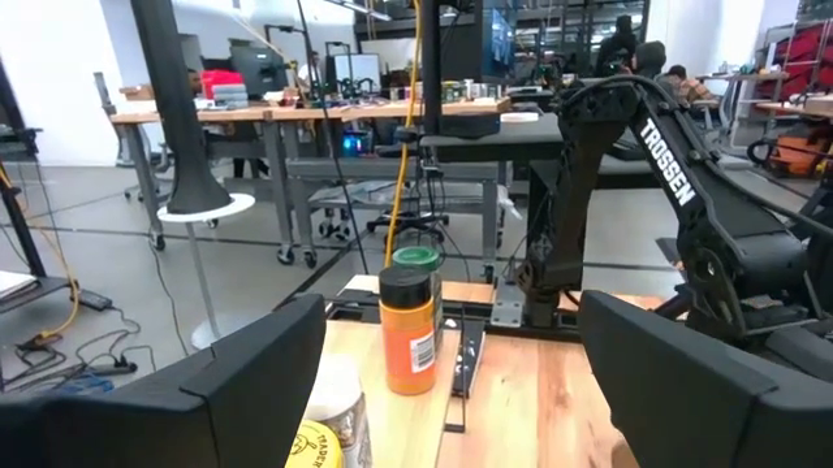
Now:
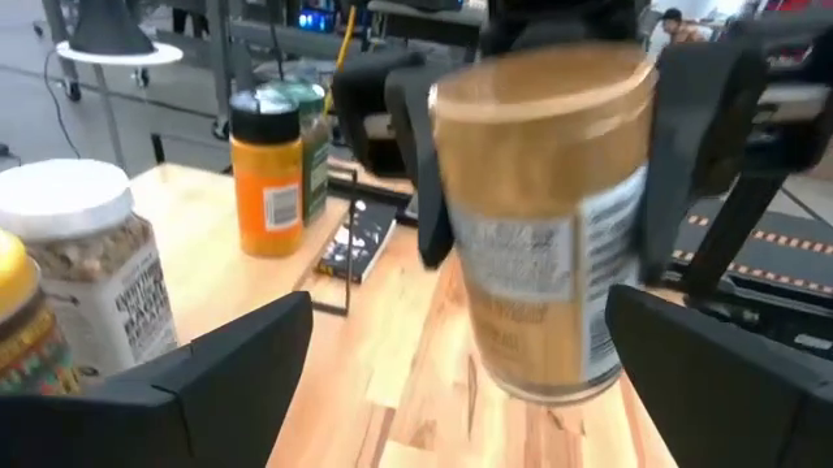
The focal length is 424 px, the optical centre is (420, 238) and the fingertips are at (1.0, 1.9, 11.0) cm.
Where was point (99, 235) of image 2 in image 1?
[346, 412]
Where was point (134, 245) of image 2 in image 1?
[360, 412]
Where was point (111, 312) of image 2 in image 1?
[356, 467]
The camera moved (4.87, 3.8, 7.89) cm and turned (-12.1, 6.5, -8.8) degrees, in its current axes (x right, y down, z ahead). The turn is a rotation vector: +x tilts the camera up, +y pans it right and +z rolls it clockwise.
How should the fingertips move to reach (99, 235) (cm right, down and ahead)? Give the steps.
Same point in image 1: (346, 412)
Lens distortion: small
With the camera's turn undone = (346, 412) rotated by (12.1, -6.5, 8.8) degrees = (283, 302)
Shift in x = 283 - 99 = 184 px
Pixels from centre = 283 - 420 = -137 px
Depth = (focal length × move right - pixels from centre × move ahead) / shift = (424 × 4.87 - (-137) × 7.89) / 184 = (2064.88 - (-1080.93)) / 184 = 3145.81 / 184 = 17.1 cm
Right of the camera ≈ -13.1 cm
Down from the camera ≈ -0.1 cm
Offset = (right, down, depth) - fingertips = (-13.1, -0.1, 17.1) - (1.0, 1.9, 11.0) = (-14.1, -2.0, 6.1) cm
Would closing now pinch that exact spot? no
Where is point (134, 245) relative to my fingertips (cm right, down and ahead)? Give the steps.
Same point in image 1: (360, 412)
Lens distortion: small
With the camera's turn undone = (360, 412) rotated by (12.1, -6.5, 8.8) degrees = (296, 303)
Shift in x = 296 - 134 = 162 px
Pixels from centre = 296 - 420 = -124 px
Depth = (focal length × move right - pixels from centre × move ahead) / shift = (424 × 4.87 - (-124) × 7.89) / 162 = (2064.88 - (-978.36)) / 162 = 3043.24 / 162 = 18.8 cm
Right of the camera = (x - centre x) × depth / focal length = (134 - 420) × 18.8 / 424 = -12.7 cm
Down from the camera = (y - centre y) × depth / focal length = (245 - 238) × 18.8 / 424 = 0.3 cm
Offset = (right, down, depth) - fingertips = (-12.7, 0.3, 18.8) - (1.0, 1.9, 11.0) = (-13.7, -1.6, 7.8) cm
Would closing now pinch that exact spot? no
